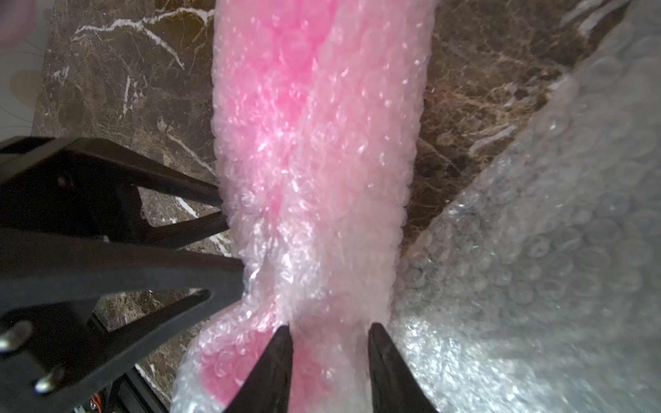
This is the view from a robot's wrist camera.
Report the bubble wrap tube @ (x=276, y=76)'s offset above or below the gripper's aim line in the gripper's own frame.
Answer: up by 0.089 m
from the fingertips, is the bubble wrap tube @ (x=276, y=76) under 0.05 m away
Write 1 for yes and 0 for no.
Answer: 0
